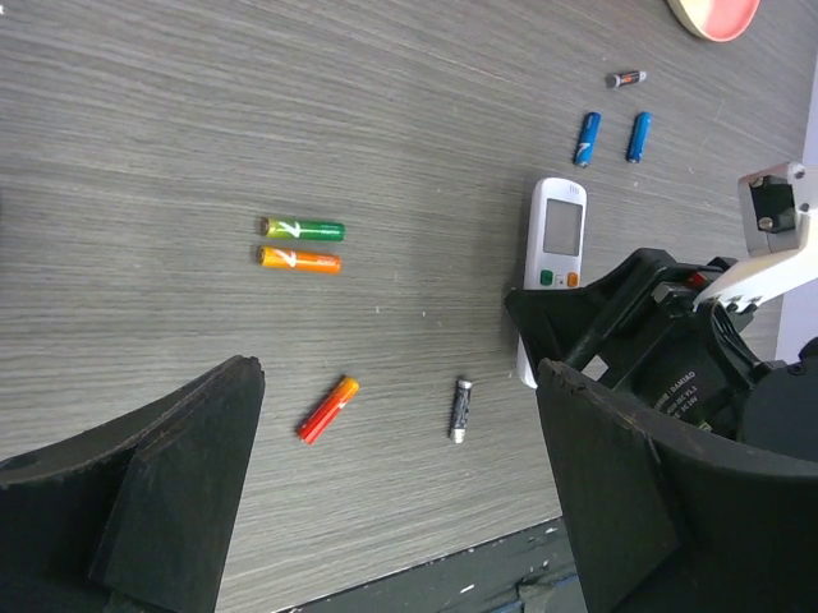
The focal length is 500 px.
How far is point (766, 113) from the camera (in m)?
0.57
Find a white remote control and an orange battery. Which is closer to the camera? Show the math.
White remote control: at (557, 203), depth ≈ 34.9 cm
Orange battery: at (271, 256), depth ≈ 24.7 cm
Comparison: 24.7 < 34.9
Closer: orange battery
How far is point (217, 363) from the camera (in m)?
0.25
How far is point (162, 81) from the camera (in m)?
0.22
